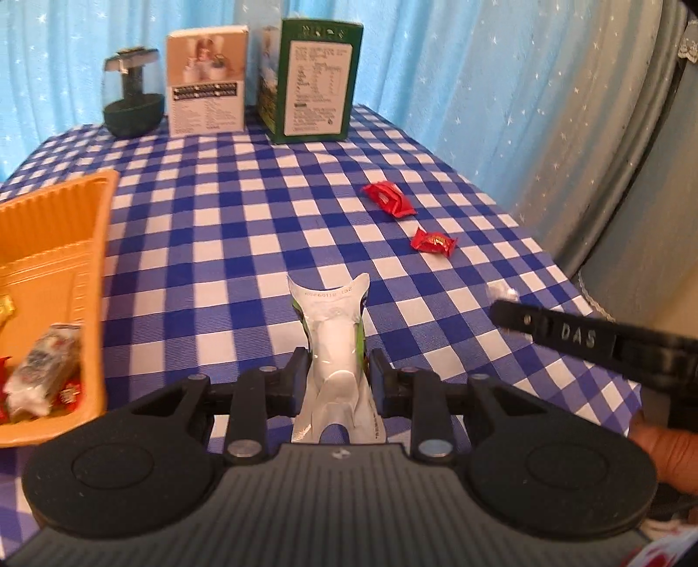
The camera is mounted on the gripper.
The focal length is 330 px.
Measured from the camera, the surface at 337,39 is 0.382 metres away.
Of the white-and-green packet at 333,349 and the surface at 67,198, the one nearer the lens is the white-and-green packet at 333,349.
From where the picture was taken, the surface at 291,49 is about 0.374 metres away.
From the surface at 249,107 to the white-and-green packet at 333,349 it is 0.616 metres.
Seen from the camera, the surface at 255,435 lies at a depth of 0.064 metres.
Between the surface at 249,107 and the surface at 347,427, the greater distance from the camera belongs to the surface at 249,107.
